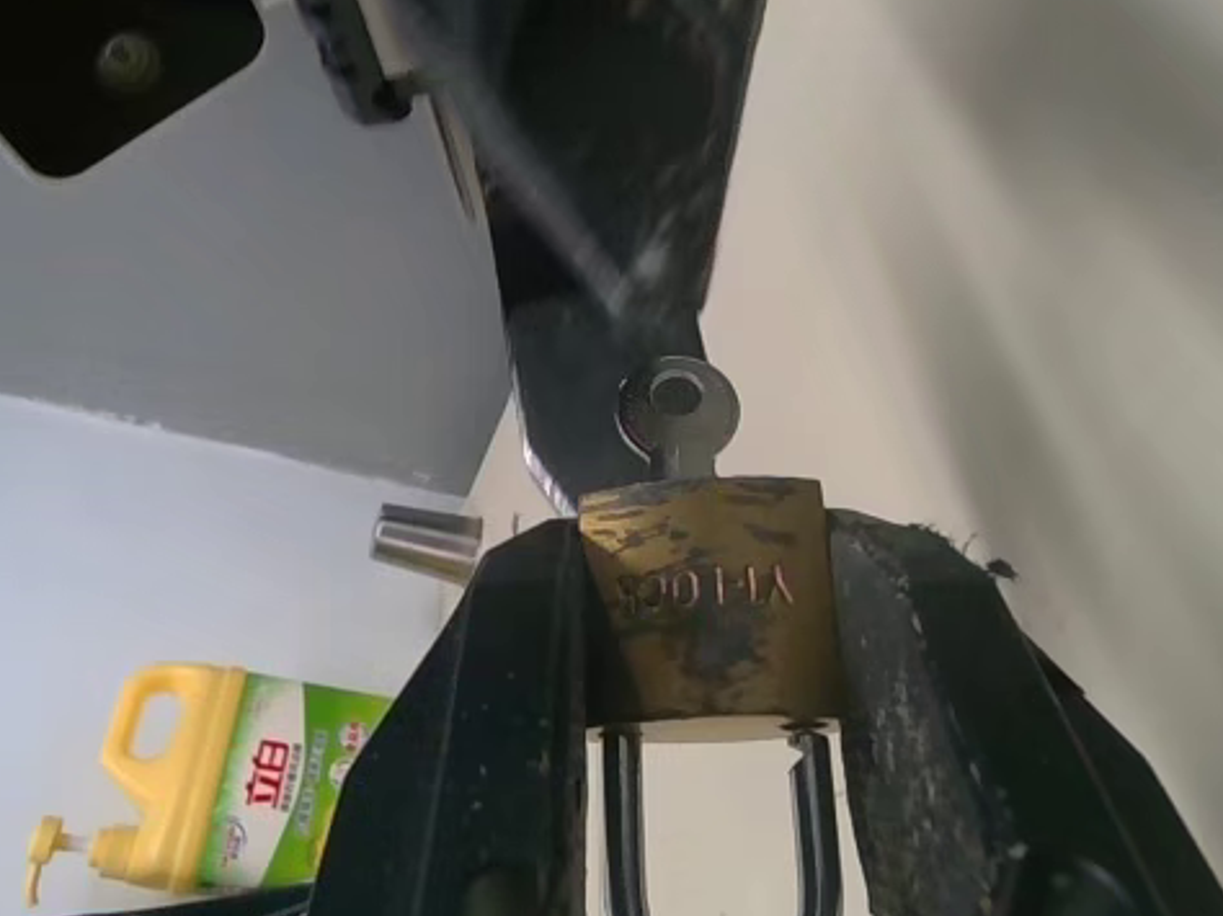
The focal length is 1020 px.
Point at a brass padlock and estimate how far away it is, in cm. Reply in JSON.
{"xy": [708, 568], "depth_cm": 9.0}
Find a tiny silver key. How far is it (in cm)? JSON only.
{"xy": [679, 403], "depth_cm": 10.6}
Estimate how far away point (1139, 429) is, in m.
0.165
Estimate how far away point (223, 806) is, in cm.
52.2
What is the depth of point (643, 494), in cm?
9.4
